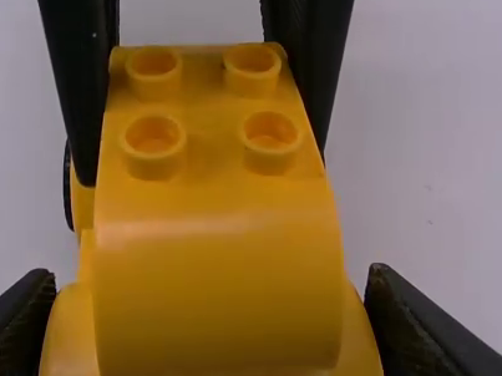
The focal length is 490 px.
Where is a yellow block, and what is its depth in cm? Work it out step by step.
Position in the image: (217, 278)
Edges: (93, 217), (336, 210)
Size in pixels = √((336 − 93)² + (217 − 210)²) = 243 px
Physical size ≈ 3.3 cm
Distance from the camera = focal length × physical size / size in pixels = 490 × 3.3 / 243 = 6.7 cm
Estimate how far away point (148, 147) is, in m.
0.075
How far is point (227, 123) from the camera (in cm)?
7.8
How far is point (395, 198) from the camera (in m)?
0.136
